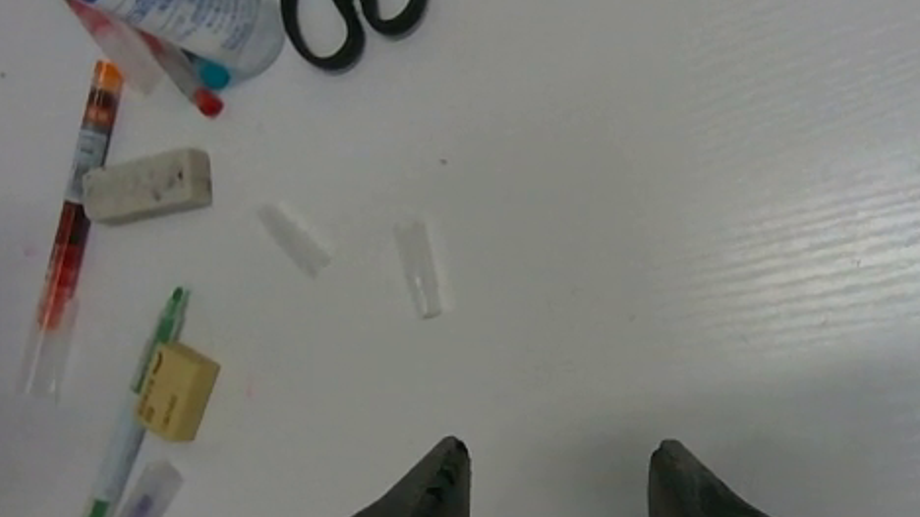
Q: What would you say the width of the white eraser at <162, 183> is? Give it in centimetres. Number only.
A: 2.3
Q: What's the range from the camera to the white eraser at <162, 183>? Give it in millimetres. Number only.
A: 289
